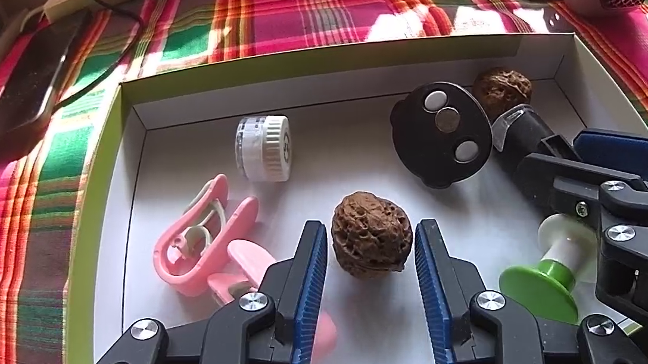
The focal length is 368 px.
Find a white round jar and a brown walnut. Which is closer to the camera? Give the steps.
White round jar: at (264, 148), depth ≈ 13.4 cm
Brown walnut: at (372, 242), depth ≈ 11.2 cm
Depths: 11.2 < 13.4
Answer: brown walnut
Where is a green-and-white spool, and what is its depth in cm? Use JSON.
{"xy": [548, 269], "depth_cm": 9.6}
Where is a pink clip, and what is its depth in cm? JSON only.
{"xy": [214, 248], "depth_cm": 11.5}
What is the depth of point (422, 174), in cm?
15.0
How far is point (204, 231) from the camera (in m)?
0.123
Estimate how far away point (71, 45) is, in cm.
21.1
